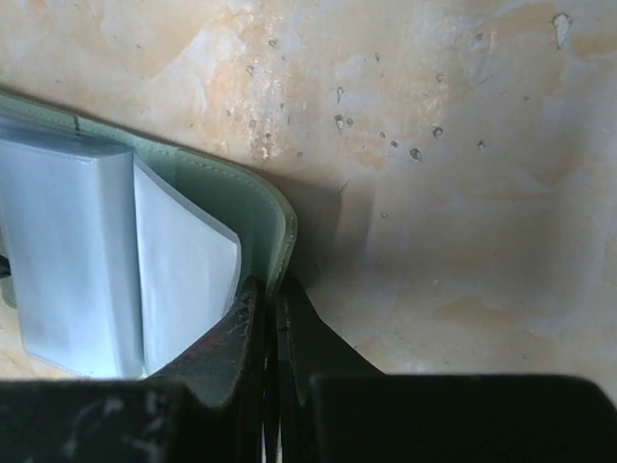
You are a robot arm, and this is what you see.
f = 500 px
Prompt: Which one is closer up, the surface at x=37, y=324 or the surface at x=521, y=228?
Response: the surface at x=521, y=228

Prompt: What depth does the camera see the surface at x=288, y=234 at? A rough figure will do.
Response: about 0.14 meters

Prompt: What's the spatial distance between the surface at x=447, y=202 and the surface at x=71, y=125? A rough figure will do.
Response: about 0.13 meters

